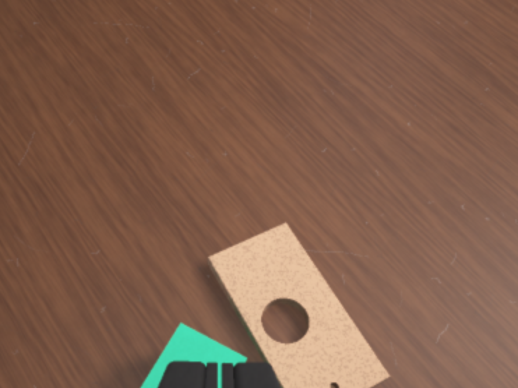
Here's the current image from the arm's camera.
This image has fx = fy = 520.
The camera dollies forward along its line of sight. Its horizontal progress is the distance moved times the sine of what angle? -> 35 degrees
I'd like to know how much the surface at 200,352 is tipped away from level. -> 0 degrees
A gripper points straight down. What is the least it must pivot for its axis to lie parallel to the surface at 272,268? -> 90 degrees
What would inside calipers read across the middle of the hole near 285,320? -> 1.1 inches
